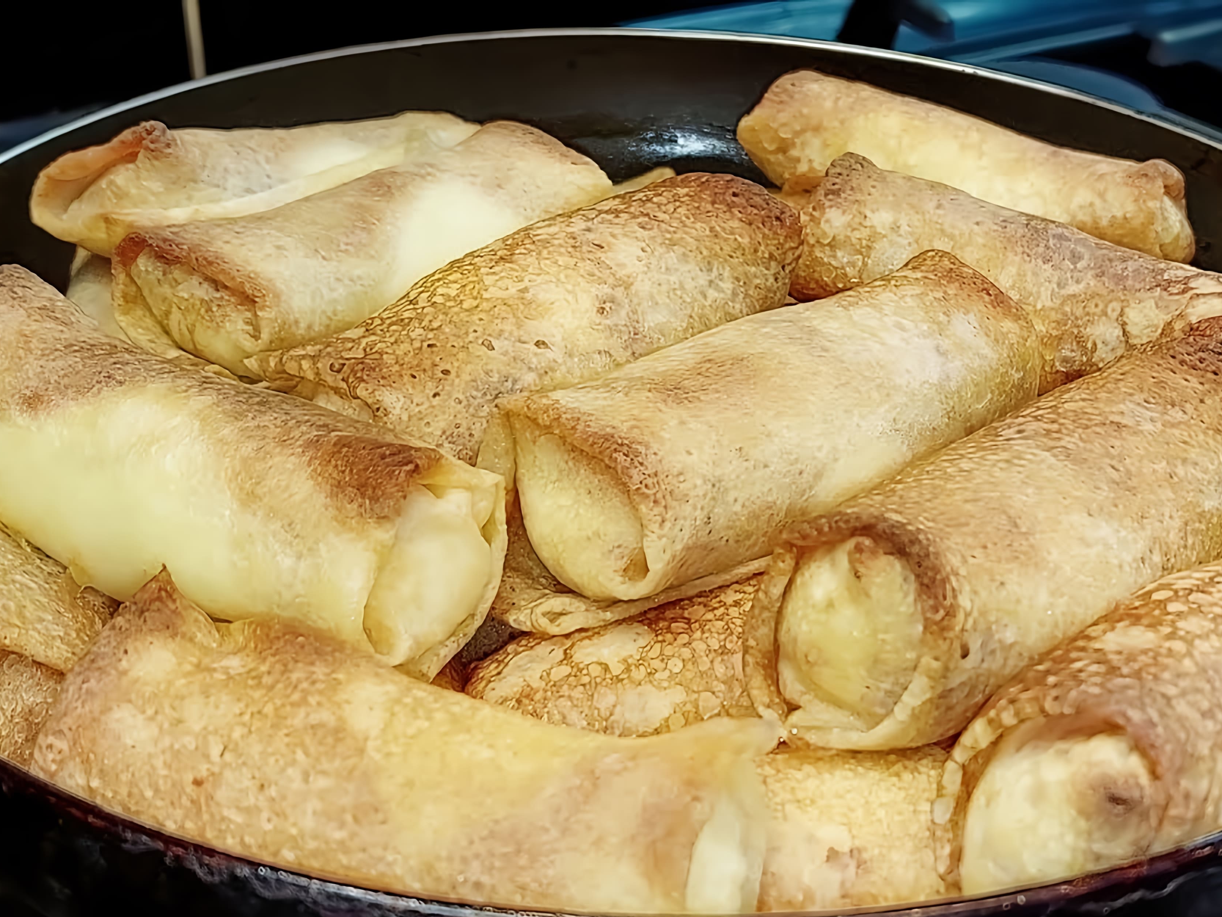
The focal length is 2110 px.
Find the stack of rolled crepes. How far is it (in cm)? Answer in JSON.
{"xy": [647, 508], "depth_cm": 34.4}
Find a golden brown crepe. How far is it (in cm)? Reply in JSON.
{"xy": [395, 773], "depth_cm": 30.0}
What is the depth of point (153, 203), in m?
0.430
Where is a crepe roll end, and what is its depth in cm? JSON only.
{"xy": [848, 640], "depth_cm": 32.8}
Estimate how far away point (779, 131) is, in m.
0.472
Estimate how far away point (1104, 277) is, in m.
0.412
